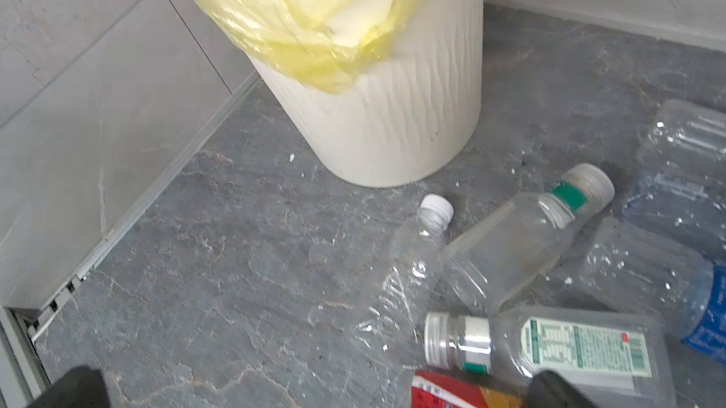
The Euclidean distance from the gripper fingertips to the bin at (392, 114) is 317 millimetres.
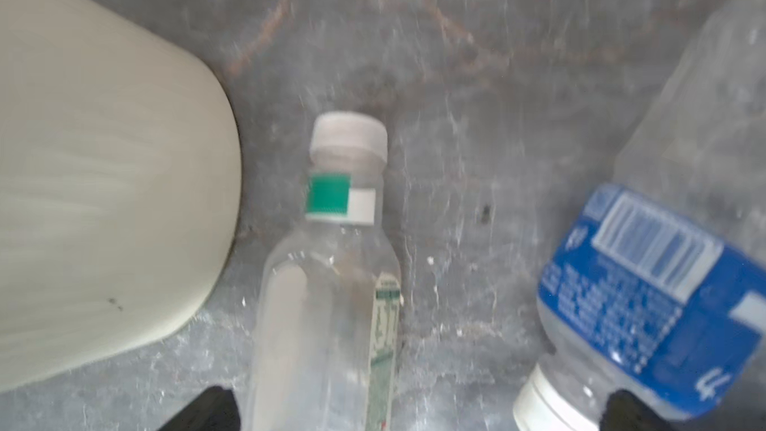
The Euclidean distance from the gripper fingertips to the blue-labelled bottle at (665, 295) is 77 millimetres.
